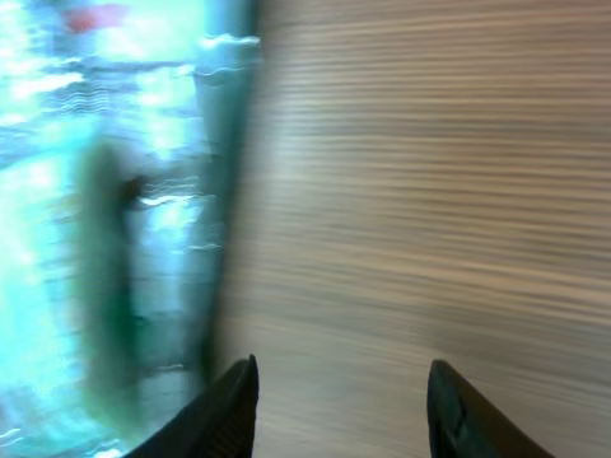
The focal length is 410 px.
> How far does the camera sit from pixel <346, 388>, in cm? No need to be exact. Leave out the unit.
15
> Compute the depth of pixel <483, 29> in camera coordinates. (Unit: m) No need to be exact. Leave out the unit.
0.11
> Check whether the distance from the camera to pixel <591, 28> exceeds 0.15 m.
no
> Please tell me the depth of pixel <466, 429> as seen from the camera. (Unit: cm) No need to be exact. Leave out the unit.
6
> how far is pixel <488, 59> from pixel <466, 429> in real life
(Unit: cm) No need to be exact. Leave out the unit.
10
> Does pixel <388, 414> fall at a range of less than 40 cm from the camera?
yes
